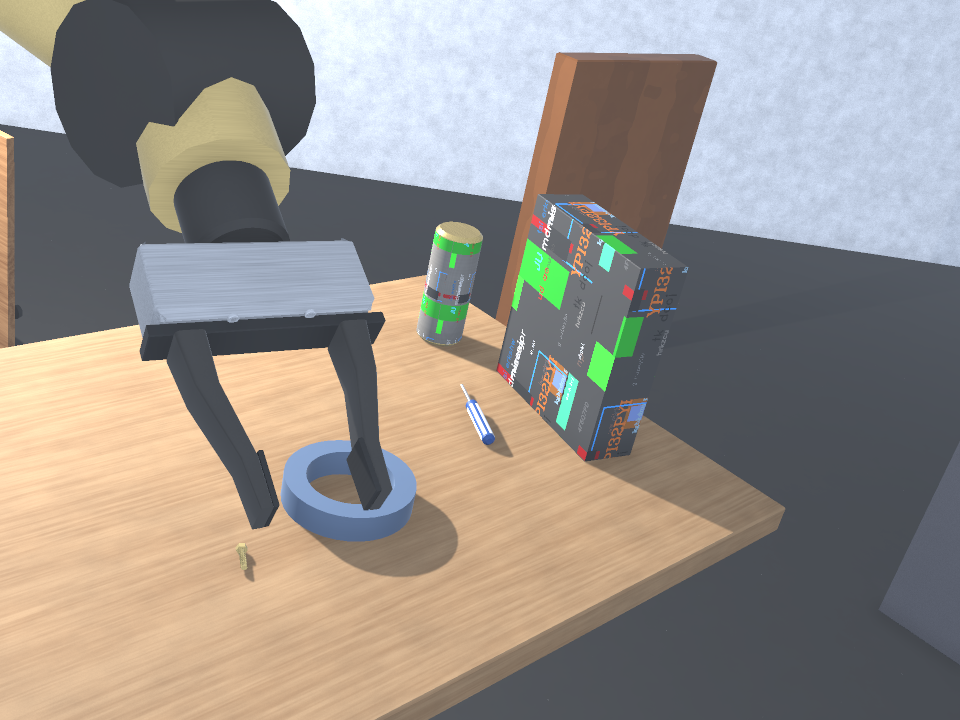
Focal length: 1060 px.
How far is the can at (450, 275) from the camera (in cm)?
119.7
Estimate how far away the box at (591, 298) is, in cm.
107.5
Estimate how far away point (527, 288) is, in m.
1.11
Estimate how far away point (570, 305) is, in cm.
104.2
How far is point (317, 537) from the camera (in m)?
0.86
